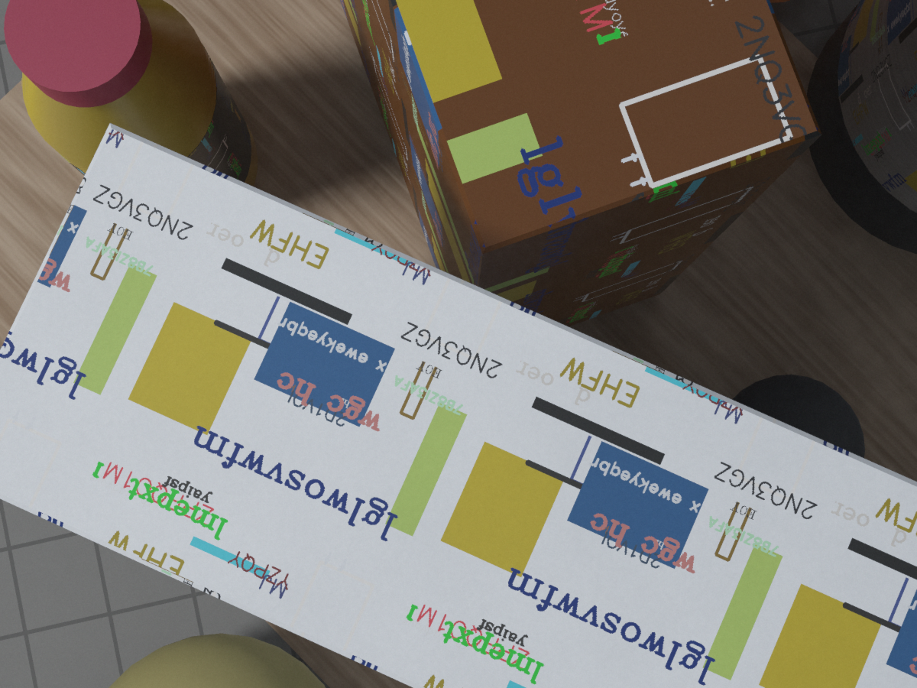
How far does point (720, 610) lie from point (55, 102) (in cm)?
20.3

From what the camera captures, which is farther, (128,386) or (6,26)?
(6,26)

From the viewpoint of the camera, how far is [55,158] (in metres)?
0.459

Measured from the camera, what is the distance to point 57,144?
1.183 ft

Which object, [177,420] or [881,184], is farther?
[881,184]

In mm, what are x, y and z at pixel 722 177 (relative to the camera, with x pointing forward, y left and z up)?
(264, -47, 30)

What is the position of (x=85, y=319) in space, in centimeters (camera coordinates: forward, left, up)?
(22.7, 5.7, 0.4)

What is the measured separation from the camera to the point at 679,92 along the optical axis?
0.255 m

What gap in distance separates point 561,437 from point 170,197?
7.1 centimetres

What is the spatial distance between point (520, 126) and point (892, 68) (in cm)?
15.7

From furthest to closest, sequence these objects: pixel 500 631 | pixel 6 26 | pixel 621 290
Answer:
pixel 621 290 > pixel 6 26 > pixel 500 631

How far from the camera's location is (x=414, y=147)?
342mm

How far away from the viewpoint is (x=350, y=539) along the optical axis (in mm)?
224

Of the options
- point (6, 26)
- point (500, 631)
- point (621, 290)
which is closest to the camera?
point (500, 631)

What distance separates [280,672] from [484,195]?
18.7 cm

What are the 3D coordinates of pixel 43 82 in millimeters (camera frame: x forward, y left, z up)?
(324, 91, 57)

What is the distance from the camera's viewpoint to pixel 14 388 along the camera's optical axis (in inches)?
8.89

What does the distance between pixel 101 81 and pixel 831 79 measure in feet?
0.706

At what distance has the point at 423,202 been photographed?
389mm

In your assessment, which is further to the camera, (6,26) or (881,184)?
(881,184)

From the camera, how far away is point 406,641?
8.74 inches

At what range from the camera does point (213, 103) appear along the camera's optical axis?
37.7 centimetres

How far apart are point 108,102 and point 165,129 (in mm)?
24
